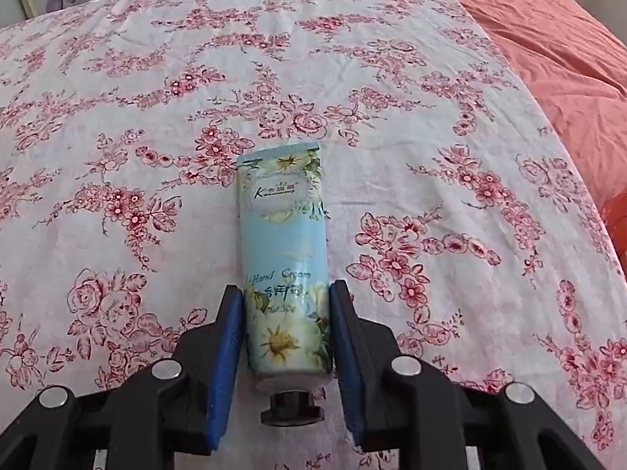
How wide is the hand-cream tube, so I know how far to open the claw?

Maybe 1.0 inches.

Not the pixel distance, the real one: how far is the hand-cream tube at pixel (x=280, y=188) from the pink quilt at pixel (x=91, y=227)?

My estimate is 3.5 inches.

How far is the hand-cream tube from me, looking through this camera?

The depth is 5.5 inches.

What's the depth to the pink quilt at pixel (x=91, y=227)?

Close to 6.1 inches.

